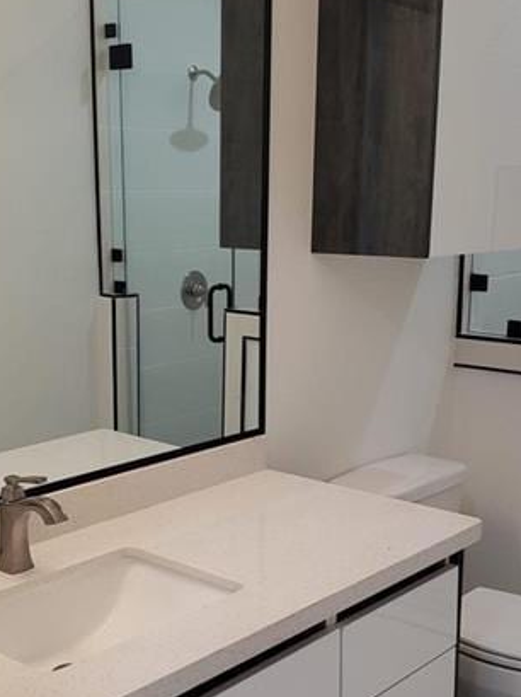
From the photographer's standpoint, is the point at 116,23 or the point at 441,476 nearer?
the point at 116,23

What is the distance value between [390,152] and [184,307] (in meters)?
0.58

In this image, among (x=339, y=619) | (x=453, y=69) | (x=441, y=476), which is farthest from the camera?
(x=441, y=476)

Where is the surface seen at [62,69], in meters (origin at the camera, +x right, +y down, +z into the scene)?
(-0.36, -0.50, 1.80)

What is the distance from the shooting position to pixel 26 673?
1296 mm

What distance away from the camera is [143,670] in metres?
1.31

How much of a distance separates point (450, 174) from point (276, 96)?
1.39 feet

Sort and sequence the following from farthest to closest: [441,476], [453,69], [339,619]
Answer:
[441,476] → [453,69] → [339,619]

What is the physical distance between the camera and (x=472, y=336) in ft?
9.68

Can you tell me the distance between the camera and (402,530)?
189cm

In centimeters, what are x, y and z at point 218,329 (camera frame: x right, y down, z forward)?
(-9, -4, 221)

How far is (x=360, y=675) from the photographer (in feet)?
5.60

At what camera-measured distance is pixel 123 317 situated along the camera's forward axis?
6.52ft

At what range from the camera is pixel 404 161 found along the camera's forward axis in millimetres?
2229

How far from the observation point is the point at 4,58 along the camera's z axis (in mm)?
1706

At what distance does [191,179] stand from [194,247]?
14 centimetres

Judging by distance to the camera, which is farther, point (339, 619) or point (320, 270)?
point (320, 270)

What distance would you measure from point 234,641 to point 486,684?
108 centimetres

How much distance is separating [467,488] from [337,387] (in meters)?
0.73

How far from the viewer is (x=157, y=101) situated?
2009 millimetres

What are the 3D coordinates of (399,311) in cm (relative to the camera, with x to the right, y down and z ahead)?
(37, -10, 271)

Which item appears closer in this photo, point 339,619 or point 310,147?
point 339,619

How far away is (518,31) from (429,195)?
0.53m
